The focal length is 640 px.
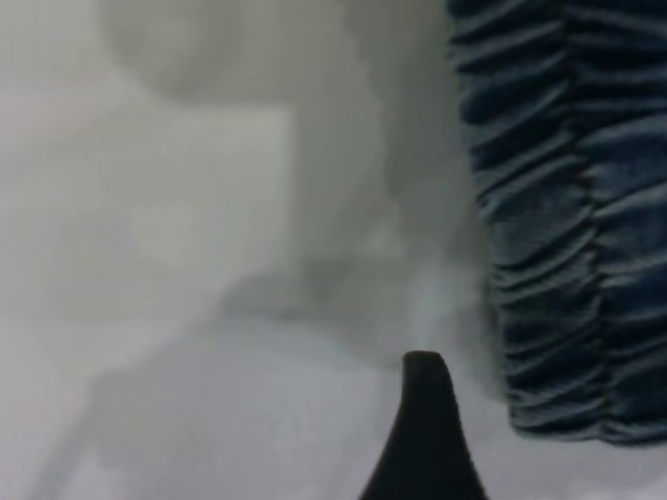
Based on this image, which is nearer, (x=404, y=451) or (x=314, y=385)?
(x=404, y=451)

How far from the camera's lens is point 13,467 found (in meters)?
0.154

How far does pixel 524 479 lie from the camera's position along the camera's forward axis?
168 mm

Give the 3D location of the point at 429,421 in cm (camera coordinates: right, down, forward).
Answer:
(1.4, 2.6, 10.1)

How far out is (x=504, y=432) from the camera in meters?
0.164

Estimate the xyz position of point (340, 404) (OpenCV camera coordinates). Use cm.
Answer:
(0.0, 3.6, 15.7)

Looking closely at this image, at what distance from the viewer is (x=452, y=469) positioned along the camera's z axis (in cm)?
8.6

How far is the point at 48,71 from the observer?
5.12 inches

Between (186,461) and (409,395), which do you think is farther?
(186,461)

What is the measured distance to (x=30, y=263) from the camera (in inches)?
5.53

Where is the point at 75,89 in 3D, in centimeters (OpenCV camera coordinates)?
(-5.4, -3.5, 13.2)

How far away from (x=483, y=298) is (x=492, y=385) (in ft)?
0.077

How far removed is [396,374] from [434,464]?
6.9cm

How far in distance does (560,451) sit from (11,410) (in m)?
0.136

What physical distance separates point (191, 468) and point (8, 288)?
0.060 metres

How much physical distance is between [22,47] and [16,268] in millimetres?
46

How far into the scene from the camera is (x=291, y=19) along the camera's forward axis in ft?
0.435

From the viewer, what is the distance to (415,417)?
10.2 cm

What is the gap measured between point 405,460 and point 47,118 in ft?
0.327

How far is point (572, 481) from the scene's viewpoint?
0.171 metres

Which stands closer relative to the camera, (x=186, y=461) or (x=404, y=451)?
(x=404, y=451)
